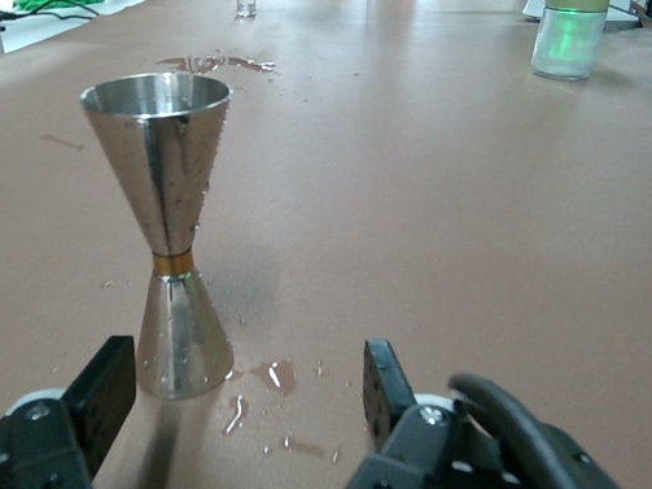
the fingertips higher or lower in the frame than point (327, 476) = higher
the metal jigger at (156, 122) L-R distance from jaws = left by 25 millimeters
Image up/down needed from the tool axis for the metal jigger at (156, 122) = up
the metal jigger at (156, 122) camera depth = 145 millimeters
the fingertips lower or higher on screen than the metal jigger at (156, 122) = lower
